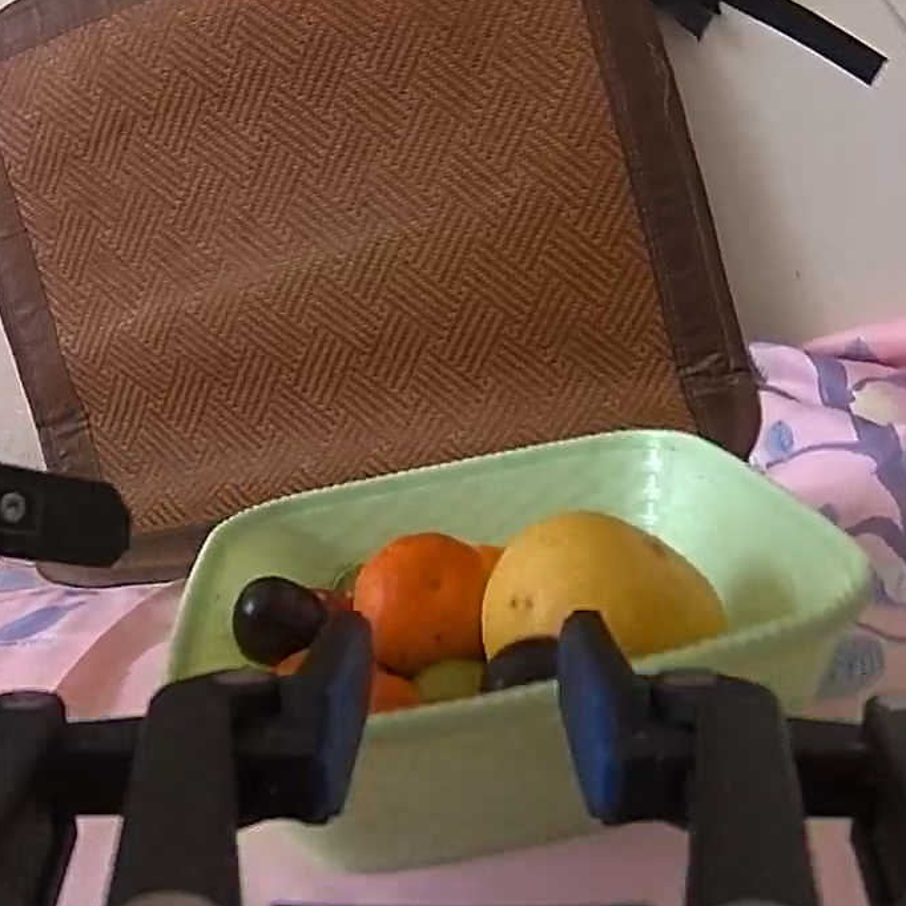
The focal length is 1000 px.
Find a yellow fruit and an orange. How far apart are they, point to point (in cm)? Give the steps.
Yellow fruit: pixel (567, 564), depth: about 23.6 cm
Orange: pixel (419, 594), depth: about 26.5 cm
Difference across the image: about 3.9 cm
Depth difference = 26.5 - 23.6 = 2.9 cm
Total distance = sqrt(difference across the image^2 + depth difference^2) = sqrt(3.9^2 + 2.9^2) = 4.9 cm
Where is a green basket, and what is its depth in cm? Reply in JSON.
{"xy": [456, 780], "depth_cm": 20.3}
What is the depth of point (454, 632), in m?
0.262
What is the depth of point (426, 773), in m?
0.201
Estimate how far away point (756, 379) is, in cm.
48.3
